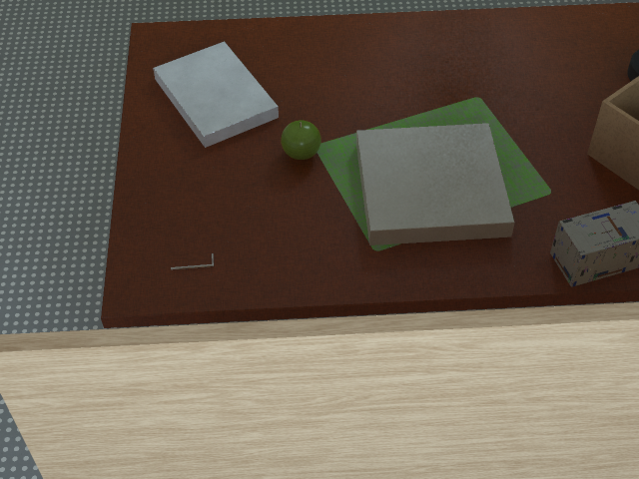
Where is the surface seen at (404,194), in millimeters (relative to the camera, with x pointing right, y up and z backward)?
(135, 72, -1554)

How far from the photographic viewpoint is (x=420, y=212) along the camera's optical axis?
1.530 meters

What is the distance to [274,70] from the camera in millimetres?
1800

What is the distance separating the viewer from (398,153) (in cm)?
161.2

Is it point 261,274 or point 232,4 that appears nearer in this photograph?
point 261,274

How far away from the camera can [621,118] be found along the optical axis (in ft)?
5.095

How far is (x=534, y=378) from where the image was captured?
1.014 metres

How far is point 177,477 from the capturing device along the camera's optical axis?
1141mm

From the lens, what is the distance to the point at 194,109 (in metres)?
1.695

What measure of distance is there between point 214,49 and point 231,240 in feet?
1.424

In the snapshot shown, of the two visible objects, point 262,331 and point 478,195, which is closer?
point 262,331

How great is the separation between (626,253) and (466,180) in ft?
0.897

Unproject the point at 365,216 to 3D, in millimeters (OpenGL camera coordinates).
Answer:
(74, 37, -1570)

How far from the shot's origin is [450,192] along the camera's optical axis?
1556mm

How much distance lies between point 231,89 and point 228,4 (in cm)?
133.3

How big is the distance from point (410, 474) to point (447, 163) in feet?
1.956

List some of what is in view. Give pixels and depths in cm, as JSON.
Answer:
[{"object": "box", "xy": [598, 243], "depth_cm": 143.5}]

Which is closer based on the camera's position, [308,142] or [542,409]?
[542,409]
